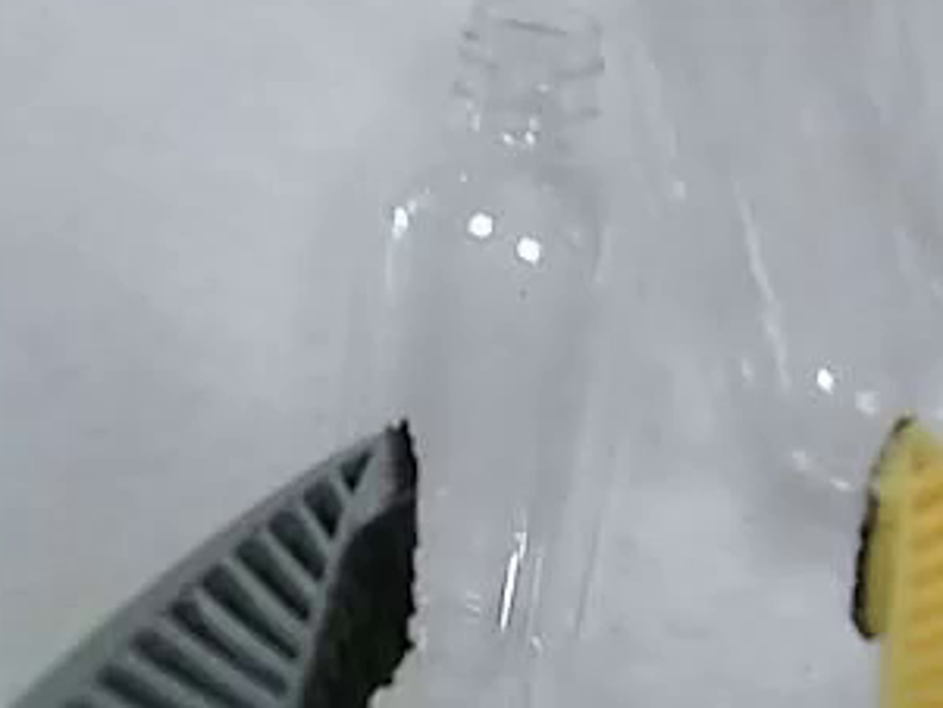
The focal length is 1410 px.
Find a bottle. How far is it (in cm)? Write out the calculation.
Pixel: (490, 286)
Endpoints: (386, 385), (596, 385)
Span in pixels = 596 - 386 = 210 px
Physical span ≈ 3.6 cm
Distance = focal length * physical span / span in pixels = 1410 * 3.6 / 210 = 24.2 cm
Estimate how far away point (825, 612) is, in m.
0.229
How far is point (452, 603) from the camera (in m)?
0.247
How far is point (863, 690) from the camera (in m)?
0.232
